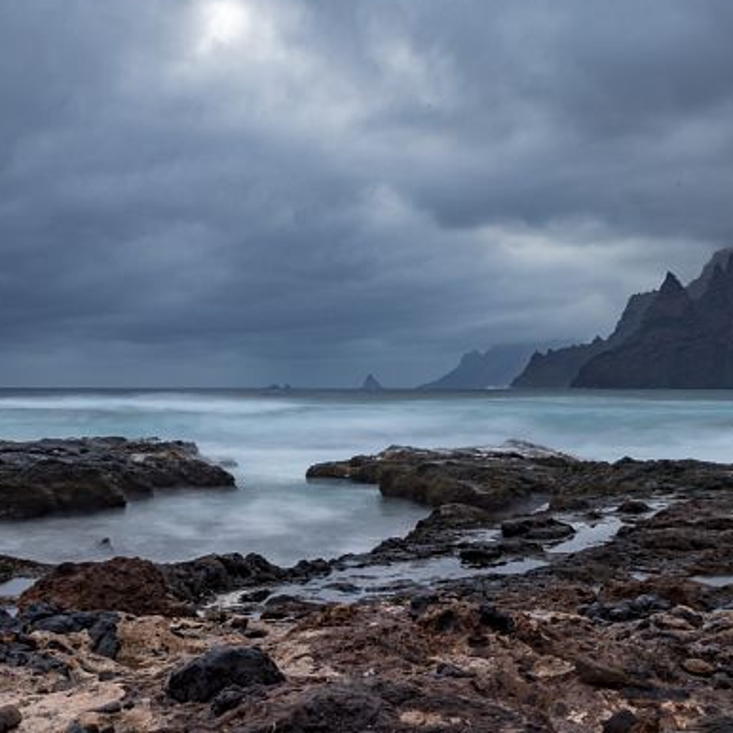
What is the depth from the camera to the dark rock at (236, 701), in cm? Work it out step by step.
Opposite edges: (211, 712), (269, 686)
Actual span across the view ≈ 34.9 cm
Span in the image = √((269 − 211)² + (712 − 686)²) = 64 px
Focal length ≈ 900 px
Depth = focal length × actual span ÷ span in the image = 900 × 34.9 ÷ 64 = 490.8 cm
